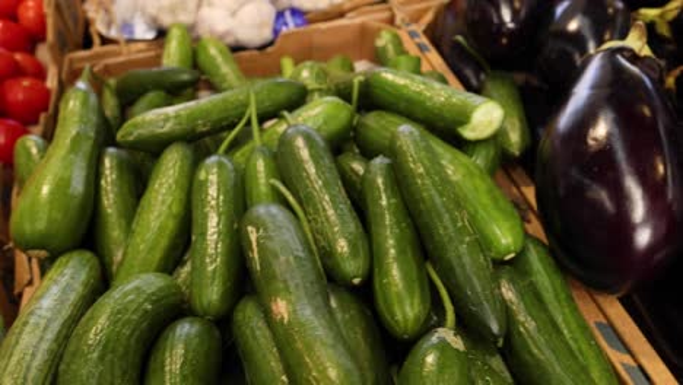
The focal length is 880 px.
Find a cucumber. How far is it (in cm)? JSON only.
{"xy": [447, 234], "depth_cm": 50.3}
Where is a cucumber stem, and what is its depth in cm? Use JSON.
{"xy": [301, 218], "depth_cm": 51.9}
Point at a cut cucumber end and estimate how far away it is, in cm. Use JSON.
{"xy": [483, 121], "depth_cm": 59.7}
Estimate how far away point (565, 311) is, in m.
0.525
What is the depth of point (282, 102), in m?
0.656
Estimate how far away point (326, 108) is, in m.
0.626
